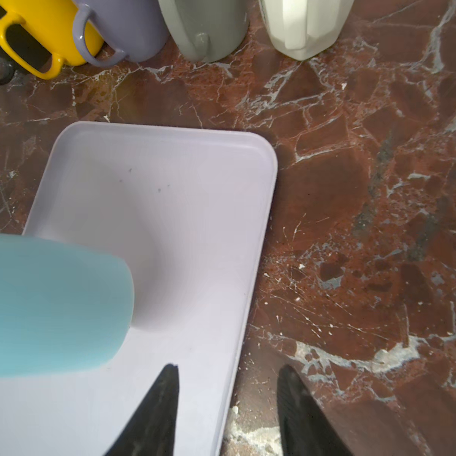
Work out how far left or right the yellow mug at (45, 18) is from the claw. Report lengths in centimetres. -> 18.9 centimetres left.
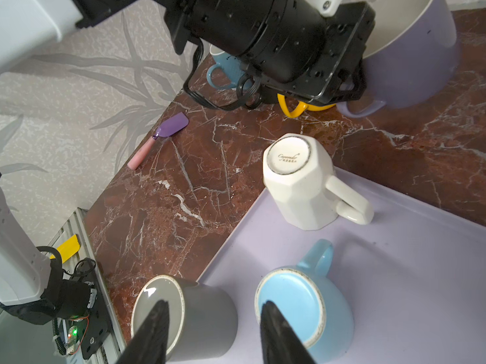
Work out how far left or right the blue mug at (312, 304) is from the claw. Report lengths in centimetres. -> 8.2 centimetres right.
